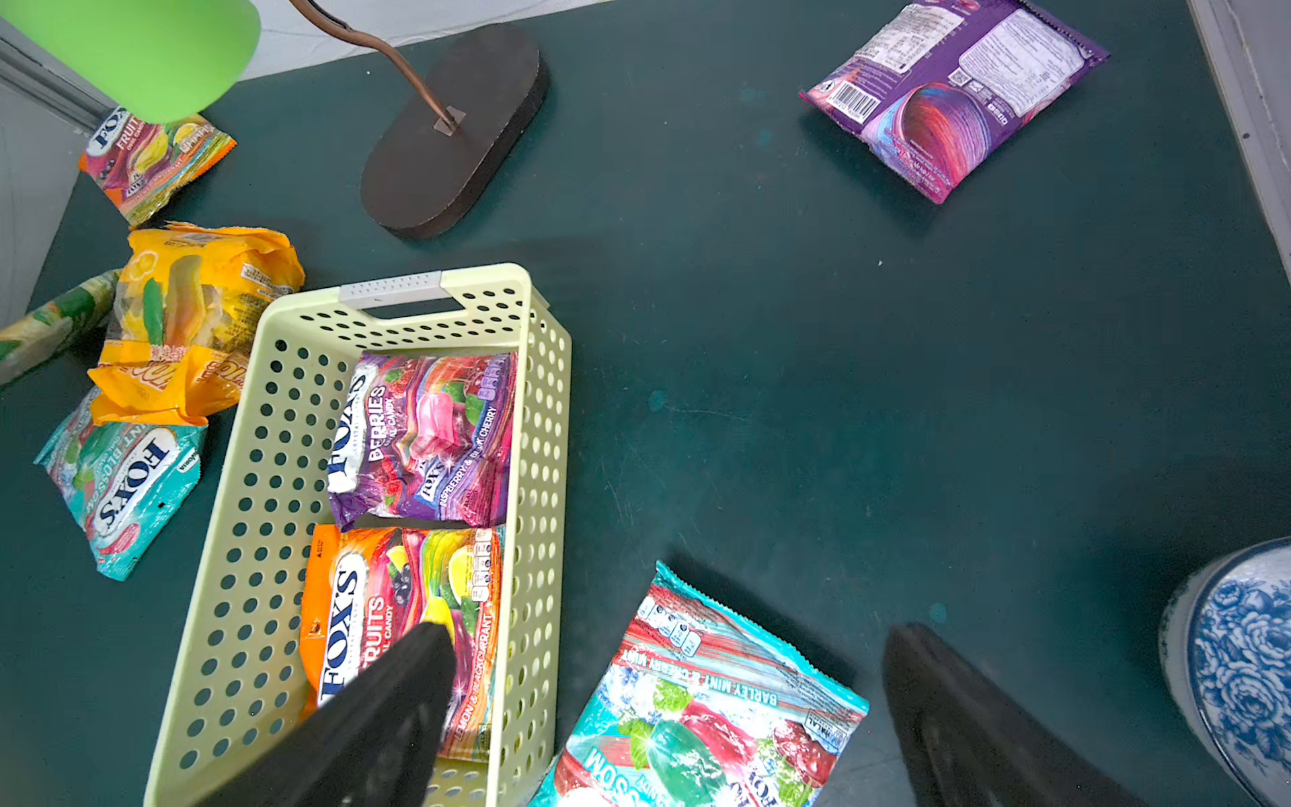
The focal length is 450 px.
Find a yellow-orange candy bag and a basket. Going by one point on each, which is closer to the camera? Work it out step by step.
Yellow-orange candy bag: pixel (199, 284), depth ≈ 38.1 cm
Basket: pixel (239, 687), depth ≈ 29.8 cm
Compare the depths: 29.8 < 38.1
Closer to the camera: basket
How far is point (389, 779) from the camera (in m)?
0.079
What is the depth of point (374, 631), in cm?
29.6
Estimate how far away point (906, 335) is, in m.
0.310
